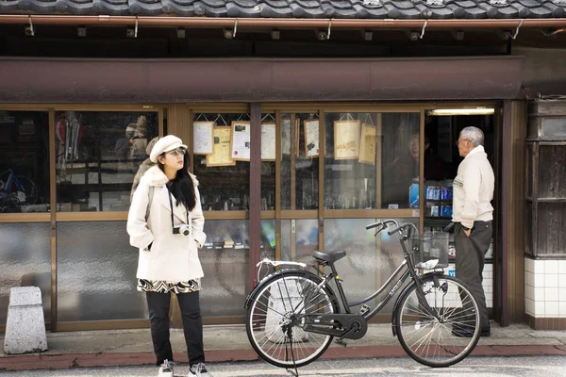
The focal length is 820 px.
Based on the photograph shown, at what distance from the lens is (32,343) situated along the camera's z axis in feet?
26.8

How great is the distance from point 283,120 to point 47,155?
2658mm

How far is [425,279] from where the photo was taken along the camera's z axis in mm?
7617

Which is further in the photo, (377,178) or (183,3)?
(377,178)

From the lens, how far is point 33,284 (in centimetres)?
901

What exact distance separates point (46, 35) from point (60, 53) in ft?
0.77

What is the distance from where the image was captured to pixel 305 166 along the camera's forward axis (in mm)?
9430

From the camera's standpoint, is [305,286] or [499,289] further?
[499,289]

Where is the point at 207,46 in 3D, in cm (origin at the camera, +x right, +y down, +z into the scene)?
(-84, -157, 904)

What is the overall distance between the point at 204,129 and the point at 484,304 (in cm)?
365

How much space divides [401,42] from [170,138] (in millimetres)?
3530

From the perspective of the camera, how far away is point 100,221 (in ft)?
29.8

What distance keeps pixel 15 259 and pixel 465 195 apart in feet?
16.2

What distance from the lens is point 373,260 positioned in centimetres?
956

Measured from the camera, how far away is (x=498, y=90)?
9.02 metres

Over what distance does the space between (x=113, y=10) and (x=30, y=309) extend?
10.2ft

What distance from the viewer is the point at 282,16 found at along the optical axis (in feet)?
26.0

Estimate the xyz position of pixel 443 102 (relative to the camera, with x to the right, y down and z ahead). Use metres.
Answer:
(1.85, -1.00, 9.40)

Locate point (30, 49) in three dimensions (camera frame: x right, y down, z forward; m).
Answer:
(-2.69, -1.48, 8.69)

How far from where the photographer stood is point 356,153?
9.52m
